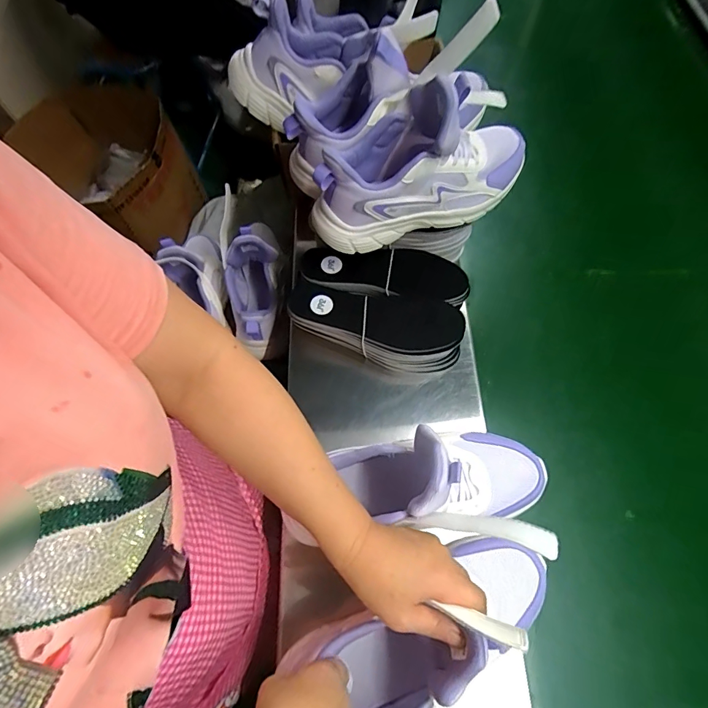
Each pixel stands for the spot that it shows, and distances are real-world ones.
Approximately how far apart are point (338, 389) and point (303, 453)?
228 mm

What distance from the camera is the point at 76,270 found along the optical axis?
21.1 centimetres

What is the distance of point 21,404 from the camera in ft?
0.55

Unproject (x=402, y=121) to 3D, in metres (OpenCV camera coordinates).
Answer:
(0.053, -0.258, 0.465)

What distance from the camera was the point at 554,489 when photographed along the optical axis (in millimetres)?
509

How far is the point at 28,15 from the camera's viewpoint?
59.87 inches

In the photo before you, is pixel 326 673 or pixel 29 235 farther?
pixel 326 673

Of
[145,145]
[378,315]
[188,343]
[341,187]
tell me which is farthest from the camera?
[145,145]

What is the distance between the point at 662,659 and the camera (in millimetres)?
428

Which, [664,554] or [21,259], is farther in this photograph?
[664,554]

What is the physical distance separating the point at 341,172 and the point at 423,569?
0.37 metres

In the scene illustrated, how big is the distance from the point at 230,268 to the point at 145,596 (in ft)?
1.71

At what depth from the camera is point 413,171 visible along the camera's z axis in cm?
43.4

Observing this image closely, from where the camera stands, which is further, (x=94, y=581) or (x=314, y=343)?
(x=314, y=343)

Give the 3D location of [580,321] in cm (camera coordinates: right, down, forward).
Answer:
(32.6, -4.6, 60.3)

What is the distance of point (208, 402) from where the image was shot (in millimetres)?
302

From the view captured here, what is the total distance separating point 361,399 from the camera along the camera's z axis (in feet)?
1.74

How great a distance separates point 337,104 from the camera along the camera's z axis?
0.52 m

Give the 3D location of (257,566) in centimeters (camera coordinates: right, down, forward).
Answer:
(-10.5, 23.1, 45.5)

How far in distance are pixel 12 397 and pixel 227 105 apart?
207.7 centimetres

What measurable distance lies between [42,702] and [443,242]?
0.54 m

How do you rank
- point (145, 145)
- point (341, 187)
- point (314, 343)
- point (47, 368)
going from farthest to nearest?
point (145, 145), point (314, 343), point (341, 187), point (47, 368)
